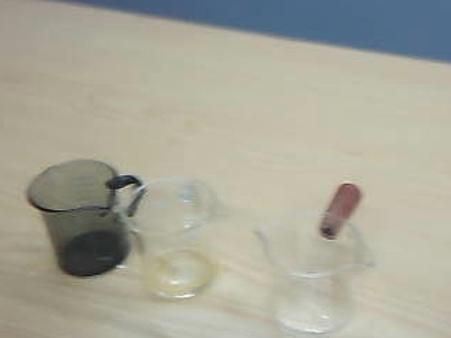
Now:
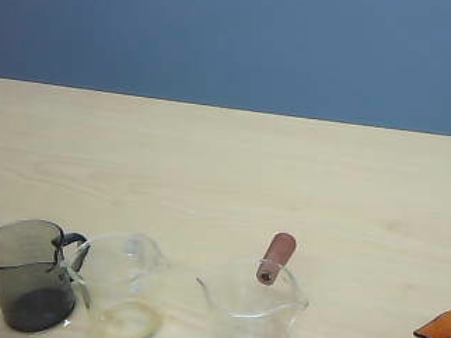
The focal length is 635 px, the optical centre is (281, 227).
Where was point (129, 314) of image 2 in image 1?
[184, 263]
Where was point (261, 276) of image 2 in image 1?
[323, 231]
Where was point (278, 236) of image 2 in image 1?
[343, 187]
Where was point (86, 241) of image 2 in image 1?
[141, 185]
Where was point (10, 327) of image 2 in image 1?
[63, 270]
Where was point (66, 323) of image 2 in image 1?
[119, 268]
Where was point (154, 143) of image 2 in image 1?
[212, 78]
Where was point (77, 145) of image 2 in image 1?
[132, 78]
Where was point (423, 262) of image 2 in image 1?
out of view
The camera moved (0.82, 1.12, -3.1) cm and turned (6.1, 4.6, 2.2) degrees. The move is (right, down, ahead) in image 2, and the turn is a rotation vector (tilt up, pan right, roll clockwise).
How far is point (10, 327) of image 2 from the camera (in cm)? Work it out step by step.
Same point in image 1: (63, 270)
Lens distortion: small
With the camera's turn undone = (63, 270) rotated by (-6.1, -4.6, -2.2) degrees = (4, 351)
Disparity in y = 351 − 327 = 24 px
Pixels from centre = 351 − 227 = 124 px
Depth = (focal length × move down − pixels from centre × move ahead) ÷ disparity = (635 × 1.12 − 124 × (-3.1)) ÷ 24 = (711.2 − (-384.4)) ÷ 24 = 1095.6 ÷ 24 = 45.6 cm
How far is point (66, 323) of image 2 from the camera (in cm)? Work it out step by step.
Same point in image 1: (119, 268)
Lens distortion: small
With the camera's turn undone = (119, 268) rotated by (-6.1, -4.6, -2.2) degrees = (64, 346)
Disparity in y = 346 − 323 = 23 px
Pixels from centre = 346 − 227 = 119 px
Depth = (focal length × move down − pixels from centre × move ahead) ÷ disparity = (635 × 1.12 − 119 × (-3.1)) ÷ 23 = (711.2 − (-368.9)) ÷ 23 = 1080.1 ÷ 23 = 47.0 cm
